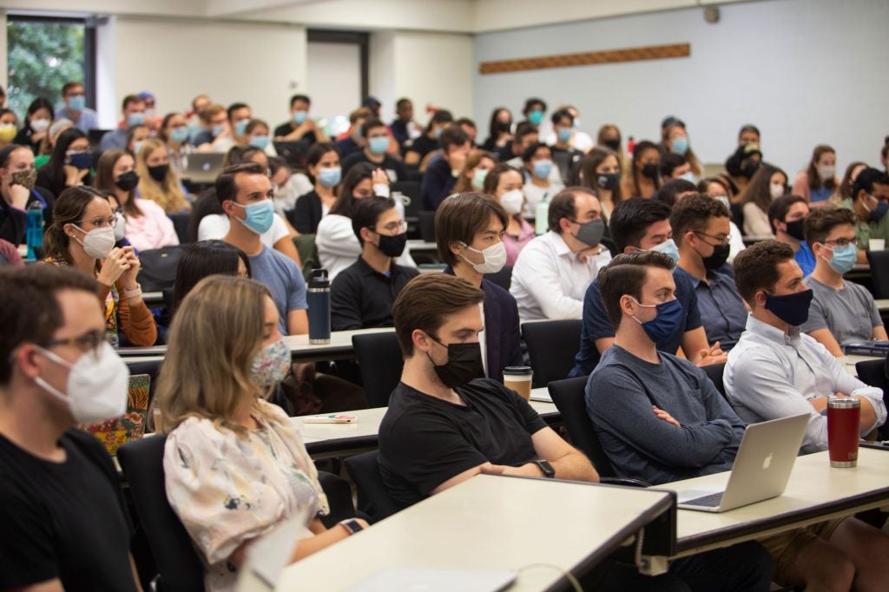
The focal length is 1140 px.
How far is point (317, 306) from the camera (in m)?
4.46
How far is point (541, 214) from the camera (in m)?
7.10
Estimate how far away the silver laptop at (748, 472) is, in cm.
269.7
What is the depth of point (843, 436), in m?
3.09
